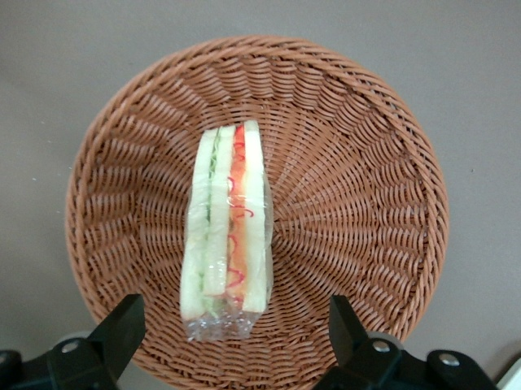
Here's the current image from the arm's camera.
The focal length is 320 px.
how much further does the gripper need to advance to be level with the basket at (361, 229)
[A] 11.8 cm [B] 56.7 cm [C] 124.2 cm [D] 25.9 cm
A
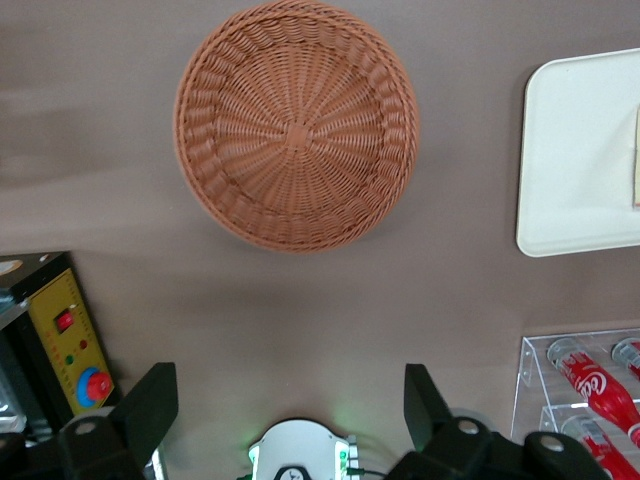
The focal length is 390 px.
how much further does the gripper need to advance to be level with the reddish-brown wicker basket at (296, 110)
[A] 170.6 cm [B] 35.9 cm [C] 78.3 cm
B
